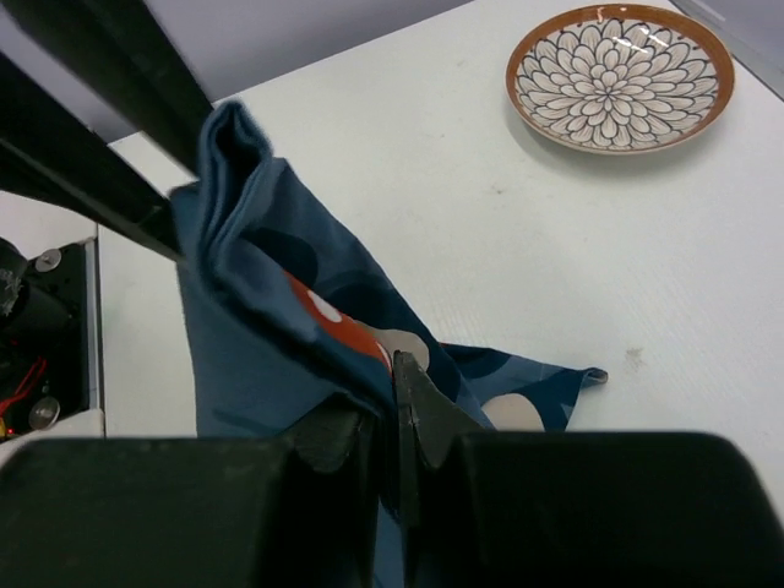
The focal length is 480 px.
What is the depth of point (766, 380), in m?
0.347
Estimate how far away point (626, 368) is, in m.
0.367
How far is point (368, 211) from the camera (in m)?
0.479
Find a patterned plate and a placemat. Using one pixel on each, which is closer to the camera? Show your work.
Patterned plate: at (619, 76), depth ≈ 49.5 cm
Placemat: at (245, 282), depth ≈ 9.3 cm
Depths: 9.3 < 49.5
Answer: placemat
